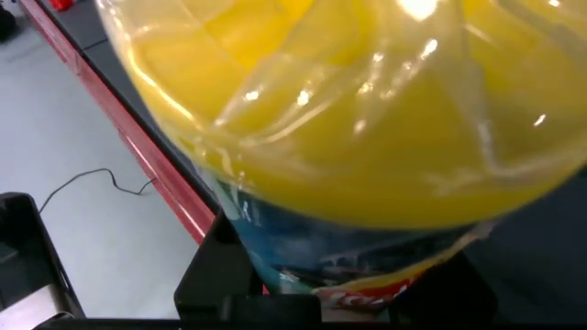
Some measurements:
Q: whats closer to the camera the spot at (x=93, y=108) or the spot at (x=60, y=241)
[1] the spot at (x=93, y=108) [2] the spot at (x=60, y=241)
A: 2
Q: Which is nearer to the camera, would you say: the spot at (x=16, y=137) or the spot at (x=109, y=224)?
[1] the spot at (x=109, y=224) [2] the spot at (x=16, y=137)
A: 1
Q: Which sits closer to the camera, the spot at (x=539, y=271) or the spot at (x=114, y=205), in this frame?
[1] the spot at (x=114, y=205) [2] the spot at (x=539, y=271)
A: 2
